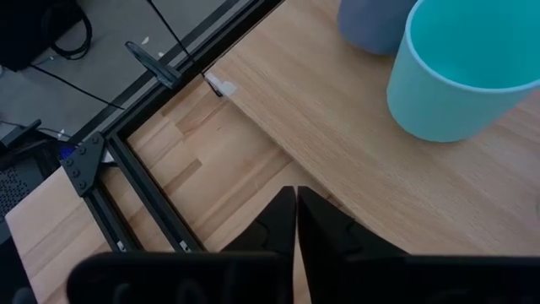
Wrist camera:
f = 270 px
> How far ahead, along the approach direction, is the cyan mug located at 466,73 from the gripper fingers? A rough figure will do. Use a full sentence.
In the pointing direction, the distance still to close between the jaws and the cyan mug located at 466,73 is 5 inches.
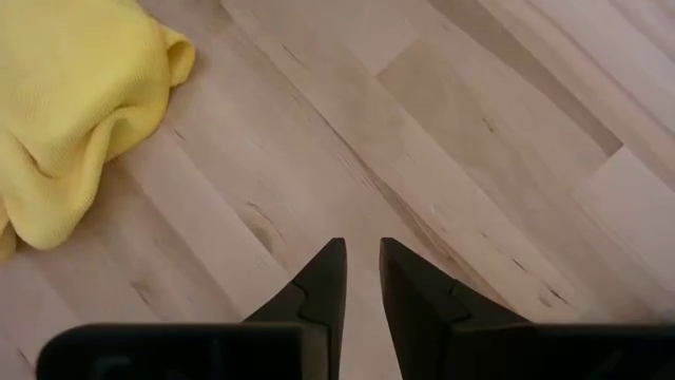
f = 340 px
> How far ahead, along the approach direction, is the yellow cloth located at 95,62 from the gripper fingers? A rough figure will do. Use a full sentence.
In the pointing direction, the distance still to close between the jaws and the yellow cloth located at 95,62 is 5 inches.
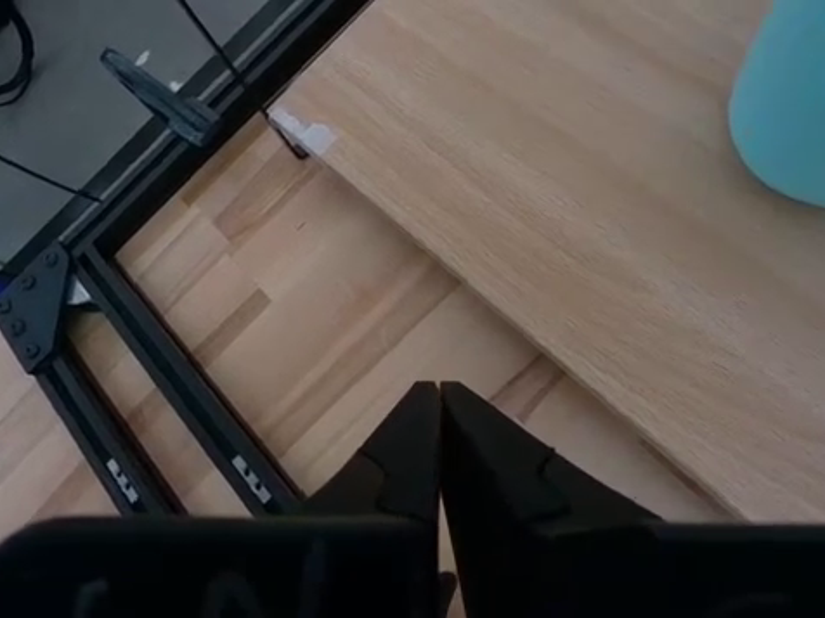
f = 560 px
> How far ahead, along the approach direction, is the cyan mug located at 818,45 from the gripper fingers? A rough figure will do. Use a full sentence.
In the pointing direction, the distance still to close between the jaws and the cyan mug located at 818,45 is 3 inches.
